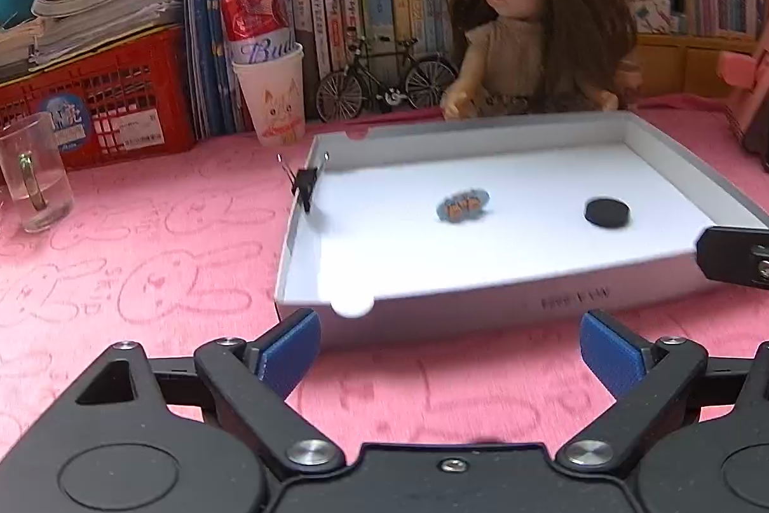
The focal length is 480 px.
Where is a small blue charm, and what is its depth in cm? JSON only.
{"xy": [462, 206], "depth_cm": 33.2}
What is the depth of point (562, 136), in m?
0.439
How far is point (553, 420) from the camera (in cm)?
18.9
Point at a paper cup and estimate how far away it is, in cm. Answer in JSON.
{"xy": [268, 100], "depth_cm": 45.3}
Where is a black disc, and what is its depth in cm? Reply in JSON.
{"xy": [607, 213], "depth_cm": 32.9}
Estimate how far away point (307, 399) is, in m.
0.201
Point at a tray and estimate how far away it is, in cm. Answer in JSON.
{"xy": [519, 301], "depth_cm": 22.8}
